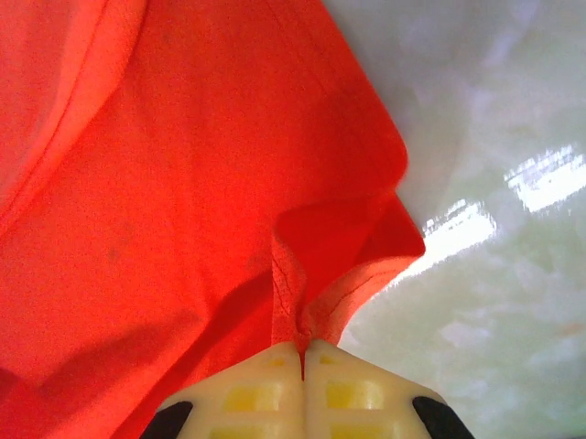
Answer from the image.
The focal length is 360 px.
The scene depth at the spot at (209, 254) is 18.7 centimetres.
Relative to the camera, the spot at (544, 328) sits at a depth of 15.6 centimetres.
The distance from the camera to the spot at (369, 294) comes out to 16.5 centimetres.
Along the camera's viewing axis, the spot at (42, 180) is 20.1 centimetres out.
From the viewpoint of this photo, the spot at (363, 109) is 13.9 centimetres away.
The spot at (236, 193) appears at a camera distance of 17.0 centimetres.
